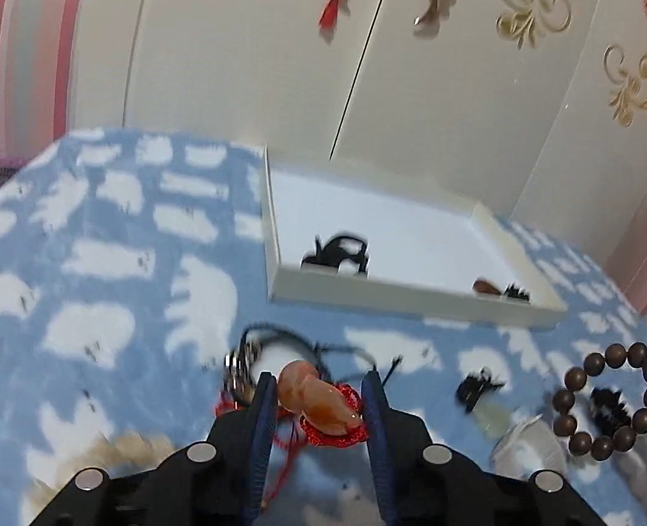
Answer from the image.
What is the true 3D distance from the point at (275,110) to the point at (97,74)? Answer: 27.0cm
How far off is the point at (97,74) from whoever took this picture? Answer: 41.0cm
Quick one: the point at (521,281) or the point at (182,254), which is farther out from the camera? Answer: the point at (521,281)
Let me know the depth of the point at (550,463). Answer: 20.7cm
